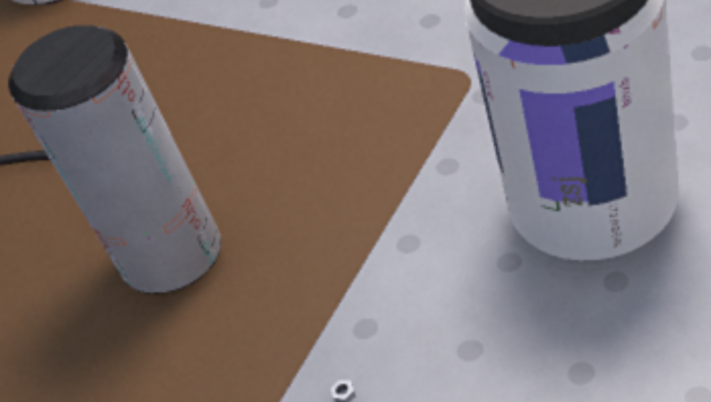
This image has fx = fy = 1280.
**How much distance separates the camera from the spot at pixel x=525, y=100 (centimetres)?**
around 52.9cm

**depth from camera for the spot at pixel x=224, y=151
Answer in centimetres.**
around 71.5cm

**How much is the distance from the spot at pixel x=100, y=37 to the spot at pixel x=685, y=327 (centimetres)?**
around 28.8cm

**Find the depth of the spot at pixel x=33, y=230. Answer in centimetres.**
around 70.7cm

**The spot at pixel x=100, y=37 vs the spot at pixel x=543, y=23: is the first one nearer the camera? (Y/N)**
N

